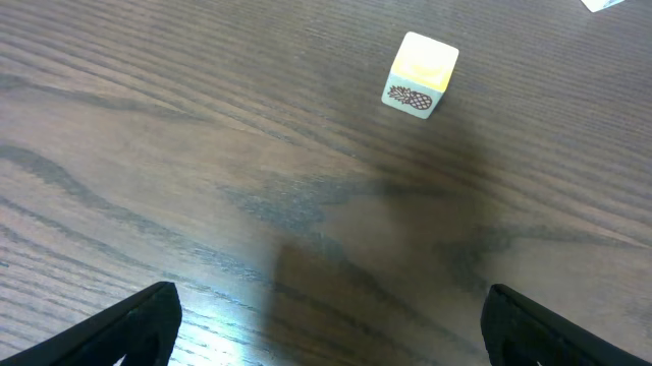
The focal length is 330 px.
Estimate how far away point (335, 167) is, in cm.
18.5
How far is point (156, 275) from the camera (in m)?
0.166
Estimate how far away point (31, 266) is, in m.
0.165
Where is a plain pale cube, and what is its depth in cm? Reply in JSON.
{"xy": [426, 57], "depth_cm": 17.1}
